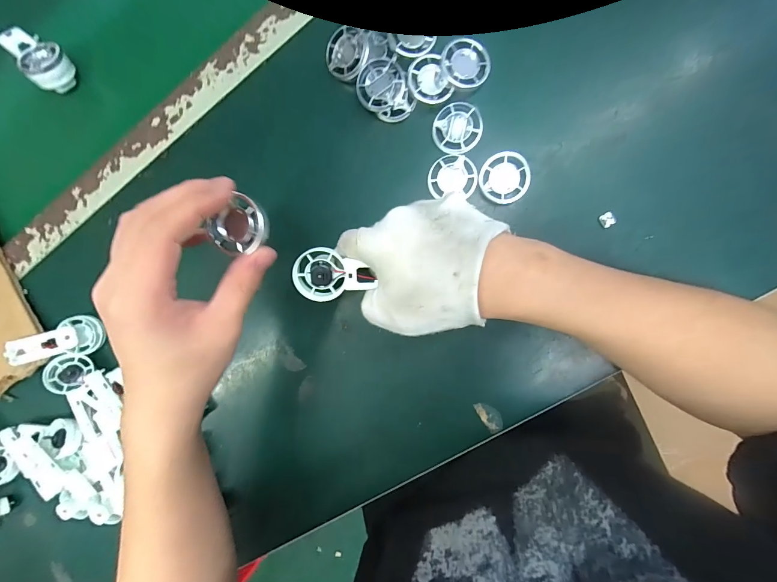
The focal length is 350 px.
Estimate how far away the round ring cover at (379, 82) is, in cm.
28.2
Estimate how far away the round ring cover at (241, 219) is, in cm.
21.9
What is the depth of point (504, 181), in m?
0.275
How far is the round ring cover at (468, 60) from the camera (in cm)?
27.3
